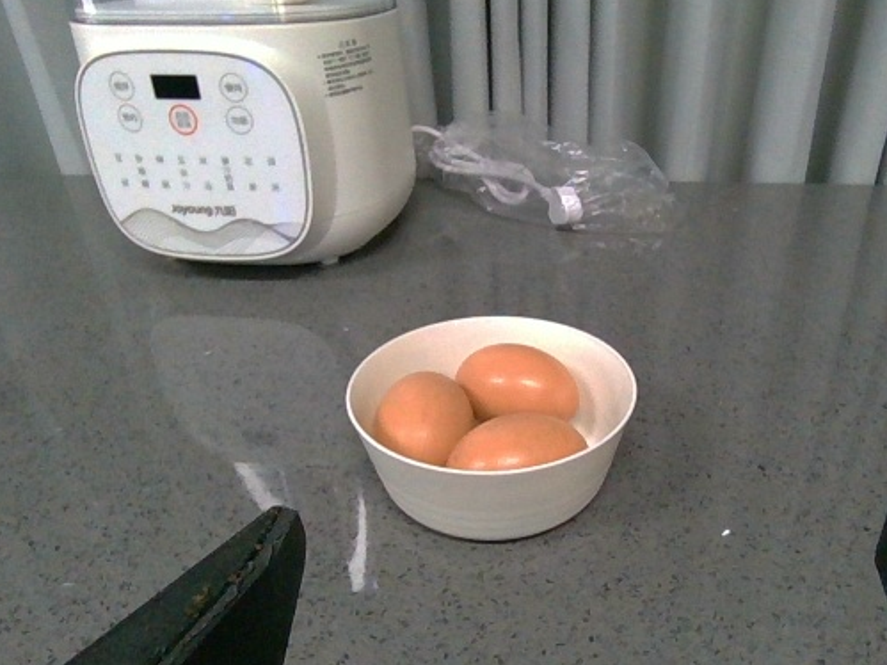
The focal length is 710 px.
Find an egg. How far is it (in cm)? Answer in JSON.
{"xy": [514, 379], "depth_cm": 30.9}
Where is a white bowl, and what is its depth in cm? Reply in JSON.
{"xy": [493, 495], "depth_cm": 25.0}
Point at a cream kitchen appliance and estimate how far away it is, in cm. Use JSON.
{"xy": [233, 112], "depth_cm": 42.9}
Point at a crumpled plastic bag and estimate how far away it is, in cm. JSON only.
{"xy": [544, 171], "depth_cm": 62.8}
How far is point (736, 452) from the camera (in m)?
0.33
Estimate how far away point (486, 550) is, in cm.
27.6
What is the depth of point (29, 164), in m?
0.76
